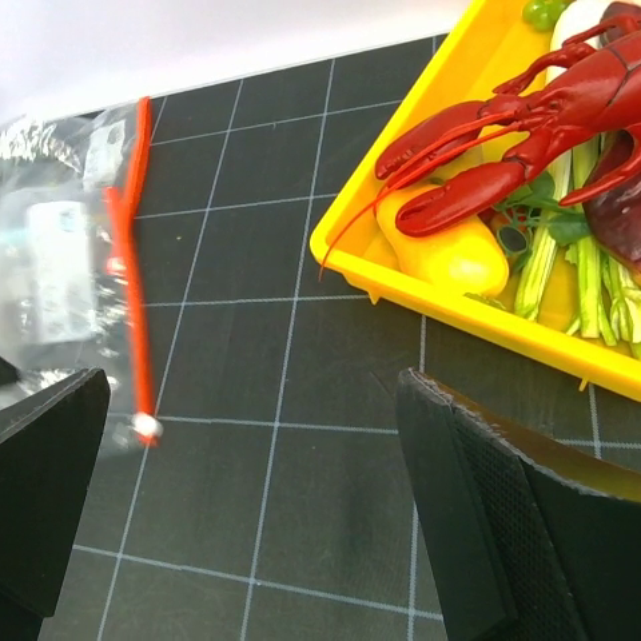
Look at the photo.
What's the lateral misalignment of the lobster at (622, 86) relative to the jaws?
0.210 meters right

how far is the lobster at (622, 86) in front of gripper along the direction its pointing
Approximately 0.212 meters

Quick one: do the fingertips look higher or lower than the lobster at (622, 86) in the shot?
Lower

